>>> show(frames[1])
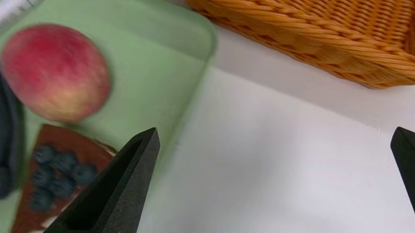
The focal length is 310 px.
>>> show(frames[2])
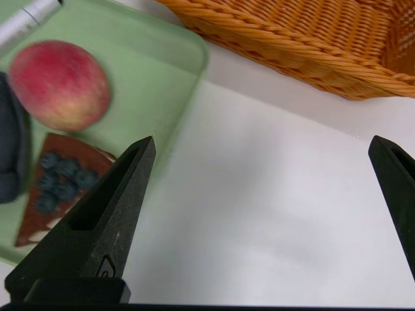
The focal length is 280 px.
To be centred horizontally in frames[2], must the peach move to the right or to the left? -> right
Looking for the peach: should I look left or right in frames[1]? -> left
